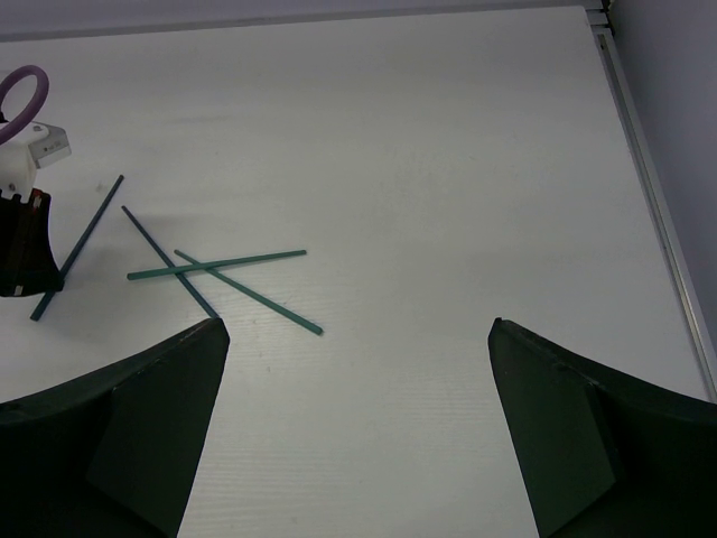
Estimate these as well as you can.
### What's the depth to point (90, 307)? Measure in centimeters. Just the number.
46

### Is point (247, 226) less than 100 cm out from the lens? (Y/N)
Y

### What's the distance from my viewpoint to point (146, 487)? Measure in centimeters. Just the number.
10

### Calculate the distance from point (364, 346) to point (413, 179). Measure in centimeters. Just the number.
20

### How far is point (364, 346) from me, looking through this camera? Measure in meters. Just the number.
0.43

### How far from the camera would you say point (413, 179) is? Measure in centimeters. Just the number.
50

